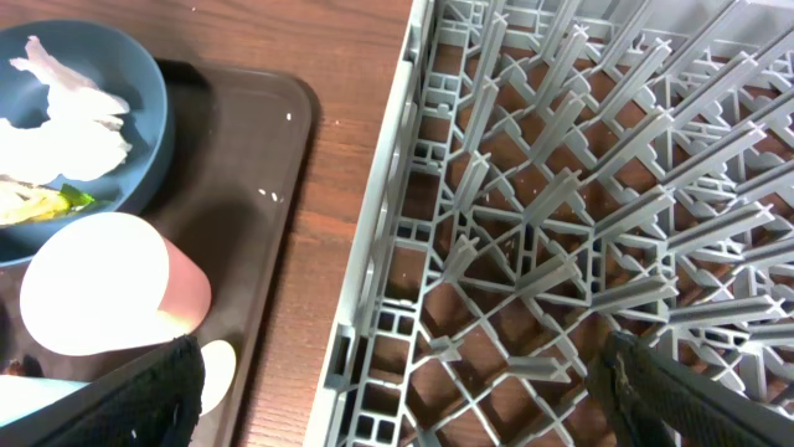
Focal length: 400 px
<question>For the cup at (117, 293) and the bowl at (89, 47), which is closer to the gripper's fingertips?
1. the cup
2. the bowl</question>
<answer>1</answer>
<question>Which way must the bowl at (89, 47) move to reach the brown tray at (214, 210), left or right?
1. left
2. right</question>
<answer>2</answer>
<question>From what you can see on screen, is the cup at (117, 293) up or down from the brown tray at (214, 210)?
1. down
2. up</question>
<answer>1</answer>
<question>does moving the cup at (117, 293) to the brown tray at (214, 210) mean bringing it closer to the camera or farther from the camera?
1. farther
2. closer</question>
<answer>1</answer>
